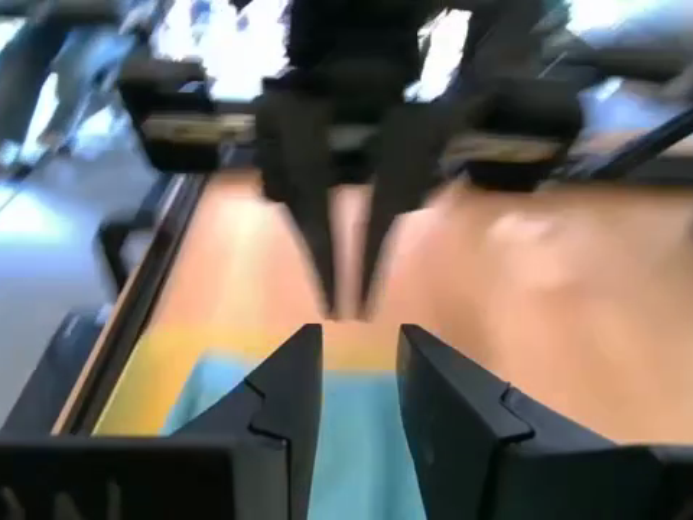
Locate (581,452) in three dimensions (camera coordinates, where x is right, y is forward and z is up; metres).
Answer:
(0.021, 0.043, -0.018)

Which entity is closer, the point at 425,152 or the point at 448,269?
the point at 425,152

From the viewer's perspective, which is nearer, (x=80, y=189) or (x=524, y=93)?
(x=524, y=93)

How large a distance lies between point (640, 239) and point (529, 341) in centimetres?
23.0

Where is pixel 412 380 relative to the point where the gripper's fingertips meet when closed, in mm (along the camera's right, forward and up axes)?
(9, -20, -3)

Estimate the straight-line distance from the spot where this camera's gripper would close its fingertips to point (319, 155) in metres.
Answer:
0.085

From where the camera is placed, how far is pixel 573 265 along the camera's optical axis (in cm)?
47.8

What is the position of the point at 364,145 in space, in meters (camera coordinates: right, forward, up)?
(0.007, 0.194, 0.047)

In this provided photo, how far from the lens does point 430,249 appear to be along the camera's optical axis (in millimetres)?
485

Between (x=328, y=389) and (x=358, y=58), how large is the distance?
0.158m

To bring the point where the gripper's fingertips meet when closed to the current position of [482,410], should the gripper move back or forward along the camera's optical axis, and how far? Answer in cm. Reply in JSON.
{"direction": "back", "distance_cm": 4.4}

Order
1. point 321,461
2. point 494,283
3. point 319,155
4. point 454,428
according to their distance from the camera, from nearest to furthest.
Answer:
1. point 454,428
2. point 319,155
3. point 321,461
4. point 494,283

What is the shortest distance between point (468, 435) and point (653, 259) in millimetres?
523

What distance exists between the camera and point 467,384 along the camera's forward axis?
2.88 inches

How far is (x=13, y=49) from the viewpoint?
1943 millimetres

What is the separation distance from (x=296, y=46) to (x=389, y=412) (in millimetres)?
178

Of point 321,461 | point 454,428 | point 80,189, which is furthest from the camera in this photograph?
point 80,189

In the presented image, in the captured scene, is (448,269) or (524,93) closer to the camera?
(524,93)

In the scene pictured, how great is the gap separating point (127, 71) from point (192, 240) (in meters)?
0.315

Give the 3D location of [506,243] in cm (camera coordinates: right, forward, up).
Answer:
(16.6, 50.0, 1.7)

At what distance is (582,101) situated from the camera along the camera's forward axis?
0.185 metres

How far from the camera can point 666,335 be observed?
40.9 cm

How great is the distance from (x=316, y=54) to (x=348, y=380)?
0.160 m

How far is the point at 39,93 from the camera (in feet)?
6.699

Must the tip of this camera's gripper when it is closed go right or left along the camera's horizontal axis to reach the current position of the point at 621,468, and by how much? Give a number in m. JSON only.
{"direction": "right", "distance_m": 0.019}

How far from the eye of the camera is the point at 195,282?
0.424m

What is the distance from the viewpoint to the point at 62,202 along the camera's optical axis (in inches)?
80.60
